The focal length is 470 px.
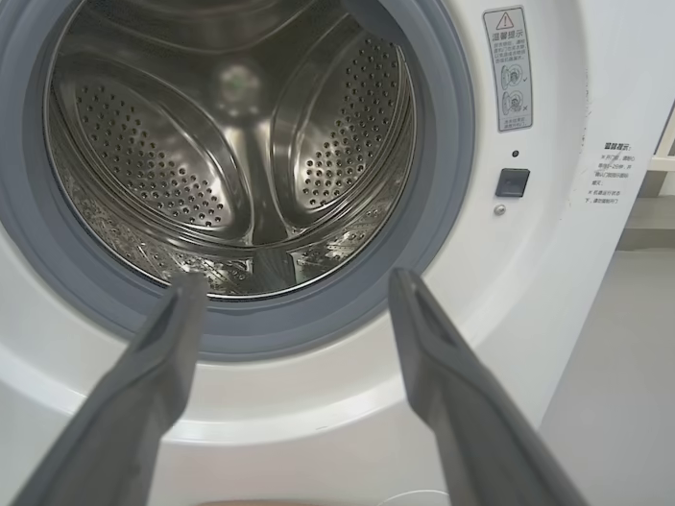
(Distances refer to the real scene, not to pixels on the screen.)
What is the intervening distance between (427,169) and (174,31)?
36.7cm

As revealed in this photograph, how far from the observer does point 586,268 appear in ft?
1.23

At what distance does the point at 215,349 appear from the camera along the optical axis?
0.38m

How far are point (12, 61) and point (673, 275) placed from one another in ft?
4.72

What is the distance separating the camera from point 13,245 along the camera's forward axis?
0.992ft

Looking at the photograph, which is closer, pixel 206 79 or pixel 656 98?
pixel 656 98

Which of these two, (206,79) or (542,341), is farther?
(206,79)

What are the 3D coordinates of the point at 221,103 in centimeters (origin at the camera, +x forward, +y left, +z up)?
(59.6, 15.4, 19.9)

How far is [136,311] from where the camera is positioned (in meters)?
0.35

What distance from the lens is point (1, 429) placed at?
35.9 cm

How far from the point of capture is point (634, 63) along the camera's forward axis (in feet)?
0.97

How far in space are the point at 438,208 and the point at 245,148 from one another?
1.228 feet

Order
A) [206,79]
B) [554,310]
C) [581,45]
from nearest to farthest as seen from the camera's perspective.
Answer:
[581,45] < [554,310] < [206,79]

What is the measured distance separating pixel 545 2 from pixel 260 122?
0.42 m

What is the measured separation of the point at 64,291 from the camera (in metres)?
0.32

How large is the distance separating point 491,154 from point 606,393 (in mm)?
689

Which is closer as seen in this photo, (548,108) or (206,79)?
(548,108)

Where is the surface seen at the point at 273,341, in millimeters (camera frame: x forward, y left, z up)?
(386, 53, -71)

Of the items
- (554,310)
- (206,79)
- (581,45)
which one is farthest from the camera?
(206,79)

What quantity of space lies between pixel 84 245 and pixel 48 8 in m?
0.18

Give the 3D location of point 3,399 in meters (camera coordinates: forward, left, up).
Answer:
(0.343, 0.255, -0.113)

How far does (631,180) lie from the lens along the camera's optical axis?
344 mm

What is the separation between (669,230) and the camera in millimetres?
1377
